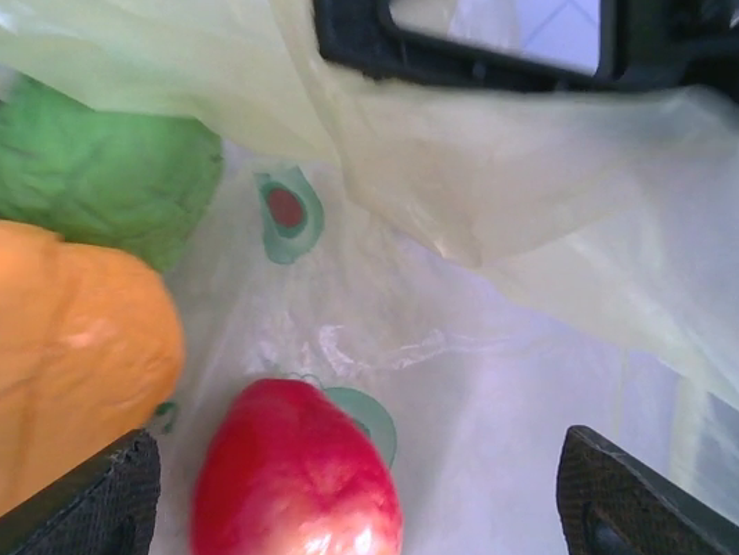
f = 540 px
Q: Depth of the green fruit at 97,172 from the viewer?
A) 9.1cm B) 13.6cm C) 6.1cm D) 4.1cm
A: B)
Q: Depth of the red apple at 294,501 from the viewer?
A) 4.4cm B) 13.9cm C) 2.5cm D) 7.9cm
A: B)
Q: Depth of the point at 90,486 from the viewer?
A) 3.7cm B) 7.2cm
A: B)
Q: Depth of the orange fruit at 35,352 from the viewer?
A) 2.0cm B) 6.4cm C) 11.5cm D) 3.6cm
A: C)
Q: Depth of the point at 146,306 from the viewer?
A) 35.6cm B) 13.3cm C) 21.8cm
A: B)
Q: Depth of the point at 720,522 from the viewer?
A) 6.4cm B) 11.8cm C) 39.6cm D) 21.6cm
A: A)
Q: How much greater is the camera distance to the point at 283,390 than to the point at 108,283?
A) 47.1cm B) 22.1cm C) 10.3cm D) 4.8cm
A: D)
Q: Report the depth value at the point at 310,182.
A) 24.9cm B) 6.4cm C) 49.2cm D) 12.6cm
A: A)
